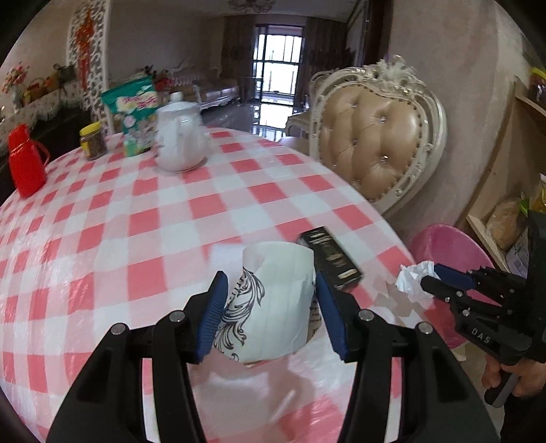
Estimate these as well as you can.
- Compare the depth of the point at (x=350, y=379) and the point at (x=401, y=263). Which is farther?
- the point at (x=401, y=263)
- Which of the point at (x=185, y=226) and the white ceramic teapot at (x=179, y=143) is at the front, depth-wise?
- the point at (x=185, y=226)
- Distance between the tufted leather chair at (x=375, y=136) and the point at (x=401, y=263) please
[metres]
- 0.427m
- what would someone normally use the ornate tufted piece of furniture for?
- it's a chair, so it's for sitting on.
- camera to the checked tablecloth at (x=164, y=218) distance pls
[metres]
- 0.309m
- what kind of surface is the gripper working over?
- it's a table covered with a pink and white checked cloth.
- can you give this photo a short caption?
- robot grippers at work in a home
